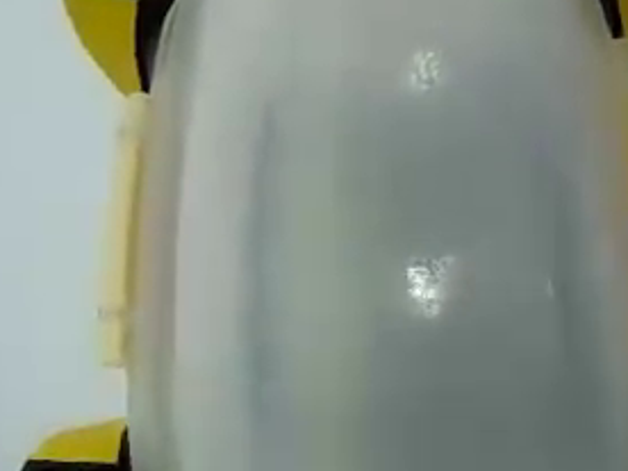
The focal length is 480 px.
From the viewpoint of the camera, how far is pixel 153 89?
13.9 cm

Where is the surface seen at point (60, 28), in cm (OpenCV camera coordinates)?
(-15.9, -11.6, 24.0)

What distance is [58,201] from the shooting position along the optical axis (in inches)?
8.09

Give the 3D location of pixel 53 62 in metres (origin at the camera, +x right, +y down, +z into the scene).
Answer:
(-0.154, -0.091, 0.233)

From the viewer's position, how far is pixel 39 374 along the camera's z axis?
18.9 centimetres

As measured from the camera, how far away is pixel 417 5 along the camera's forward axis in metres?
0.13

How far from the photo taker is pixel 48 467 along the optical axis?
0.258ft

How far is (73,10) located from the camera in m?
0.11

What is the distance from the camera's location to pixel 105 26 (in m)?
0.11

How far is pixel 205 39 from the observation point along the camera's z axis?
14.4 cm

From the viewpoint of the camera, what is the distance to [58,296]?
0.635 ft
